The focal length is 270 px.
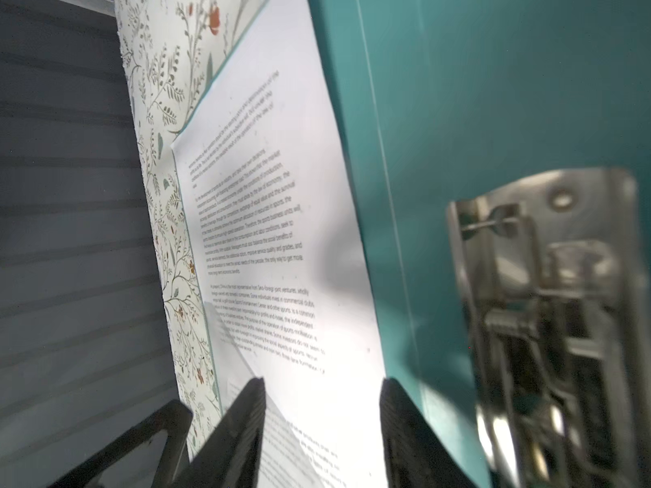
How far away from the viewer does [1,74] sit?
32.3cm

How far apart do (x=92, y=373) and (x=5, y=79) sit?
1.224 feet

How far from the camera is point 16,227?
33.5 centimetres

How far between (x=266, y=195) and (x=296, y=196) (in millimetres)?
28

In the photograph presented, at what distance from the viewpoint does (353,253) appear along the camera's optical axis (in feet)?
0.38

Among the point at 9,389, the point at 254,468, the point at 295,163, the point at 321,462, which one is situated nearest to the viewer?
the point at 254,468

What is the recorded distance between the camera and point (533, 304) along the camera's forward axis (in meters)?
0.07

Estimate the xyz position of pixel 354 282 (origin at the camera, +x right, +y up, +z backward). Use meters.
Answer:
(0.012, -0.015, -0.117)

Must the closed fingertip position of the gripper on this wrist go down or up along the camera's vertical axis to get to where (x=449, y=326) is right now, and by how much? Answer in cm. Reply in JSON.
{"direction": "up", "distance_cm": 2.4}

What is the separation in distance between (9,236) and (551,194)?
0.52 metres

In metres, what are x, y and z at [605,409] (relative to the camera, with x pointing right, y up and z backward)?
(0.062, -0.034, -0.062)

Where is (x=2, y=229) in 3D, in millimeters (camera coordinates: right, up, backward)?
(-392, 17, -327)

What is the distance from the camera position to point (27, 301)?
13.54 inches

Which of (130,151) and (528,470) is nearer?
(528,470)

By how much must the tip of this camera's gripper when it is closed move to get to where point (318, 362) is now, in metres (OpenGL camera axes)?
(-0.002, -0.010, -0.049)

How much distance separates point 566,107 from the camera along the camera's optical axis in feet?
0.20

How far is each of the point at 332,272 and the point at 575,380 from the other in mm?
84

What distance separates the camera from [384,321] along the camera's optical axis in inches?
4.27

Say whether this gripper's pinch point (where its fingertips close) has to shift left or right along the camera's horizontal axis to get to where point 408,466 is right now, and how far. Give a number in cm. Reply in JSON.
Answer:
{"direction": "right", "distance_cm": 2.4}

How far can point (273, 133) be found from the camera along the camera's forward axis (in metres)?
0.14

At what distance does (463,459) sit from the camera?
9.3 centimetres

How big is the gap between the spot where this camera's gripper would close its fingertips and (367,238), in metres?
0.06

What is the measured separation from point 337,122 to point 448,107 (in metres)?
0.04

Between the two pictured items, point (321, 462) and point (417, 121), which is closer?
point (417, 121)

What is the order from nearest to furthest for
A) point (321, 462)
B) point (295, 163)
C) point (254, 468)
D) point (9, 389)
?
point (254, 468), point (295, 163), point (321, 462), point (9, 389)

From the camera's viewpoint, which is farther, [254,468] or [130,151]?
[130,151]

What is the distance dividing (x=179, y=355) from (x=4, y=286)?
218mm
